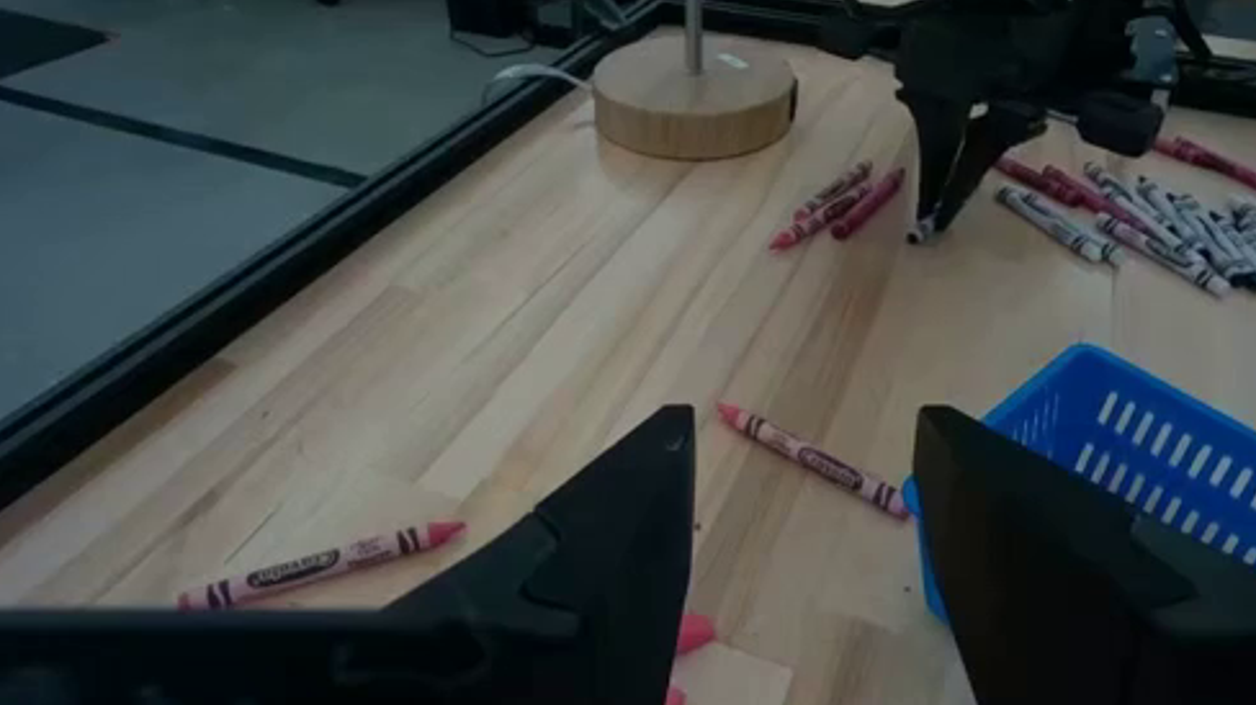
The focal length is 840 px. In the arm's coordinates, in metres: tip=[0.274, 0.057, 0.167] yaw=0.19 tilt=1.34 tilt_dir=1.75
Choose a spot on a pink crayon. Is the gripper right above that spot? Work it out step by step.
Pink crayon: at (271, 580)
Spot straight below the gripper: below the image
Gap right in the image ≈ -0.166 m
Gap up in the image ≈ 0.102 m
Image right, in the arm's axes = (cos(yaw), sin(yaw)) = (cos(0.19), sin(0.19)) = (0.982, 0.189)
Image up, in the arm's axes = (-sin(yaw), cos(yaw)) = (-0.189, 0.982)
Move = gap right * image right + gap up * image up = -0.166 * (0.982, 0.189) + 0.102 * (-0.189, 0.982) = (-0.182, 0.069) m
Target = tip + move = (0.274, 0.057) + (-0.182, 0.069) = (0.092, 0.126) m
Distance to move = sqrt((-0.182)^2 + 0.069^2) = 0.195 m
Lined up (within 0.02 m)? 0.195 >= 0.02, so no
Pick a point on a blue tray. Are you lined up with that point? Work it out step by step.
Blue tray: at (1177, 459)
Spot straight below the gripper: below the image
Gap right in the image ≈ 0.148 m
Gap up in the image ≈ 0.135 m
Image right, in the arm's axes = (cos(yaw), sin(yaw)) = (cos(0.19), sin(0.19)) = (0.982, 0.189)
Image up, in the arm's axes = (-sin(yaw), cos(yaw)) = (-0.189, 0.982)
Move = gap right * image right + gap up * image up = 0.148 * (0.982, 0.189) + 0.135 * (-0.189, 0.982) = (0.120, 0.161) m
Target = tip + move = (0.274, 0.057) + (0.120, 0.161) = (0.394, 0.218) m
Distance to move = sqrt(0.120^2 + 0.161^2) = 0.201 m
Lined up (within 0.02 m)? 0.201 >= 0.02, so no
